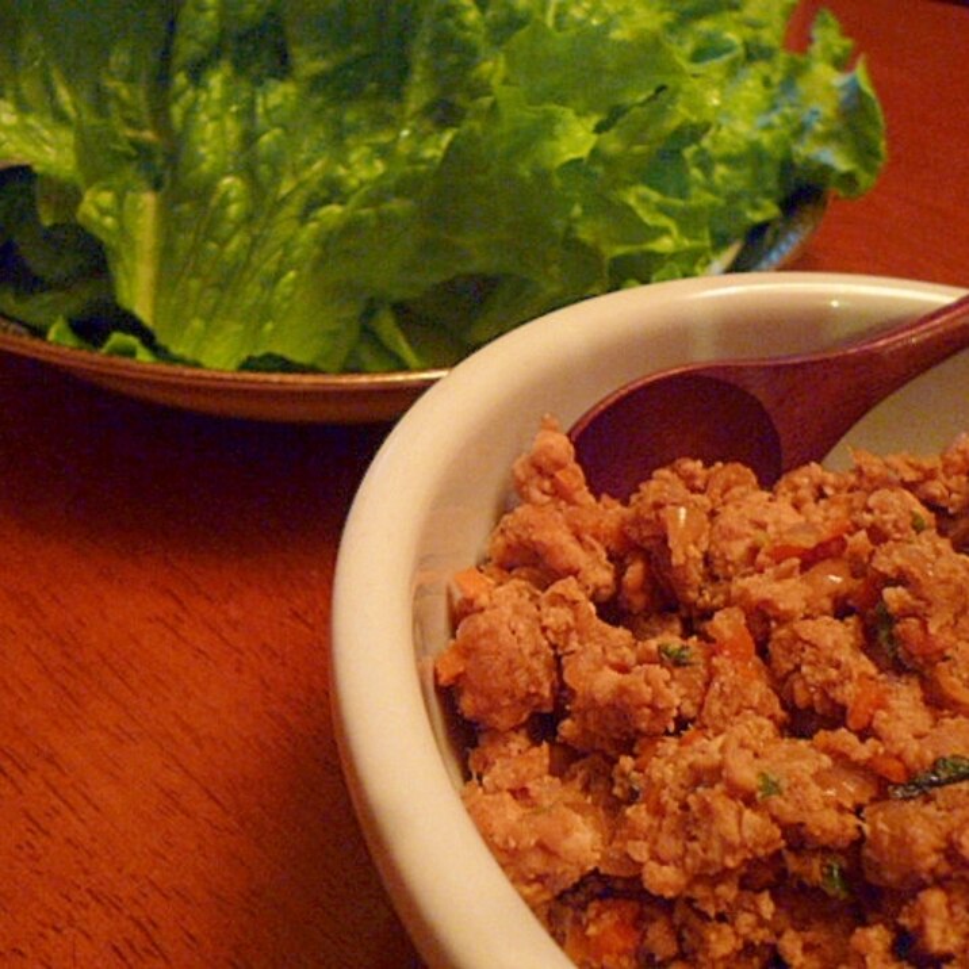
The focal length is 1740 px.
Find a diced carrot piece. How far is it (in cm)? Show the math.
Position in the image: (613, 931)
Opposite edges: (597, 964), (629, 899)
Size in the image = √((629 - 597)² + (964 - 899)²) = 72 px
Physical size ≈ 1.1 cm
Depth = focal length × physical size / size in the image = 1740 × 1.1 / 72 = 26.6 cm
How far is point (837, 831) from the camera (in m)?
0.256
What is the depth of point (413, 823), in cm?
24.3
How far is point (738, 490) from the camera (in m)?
0.325
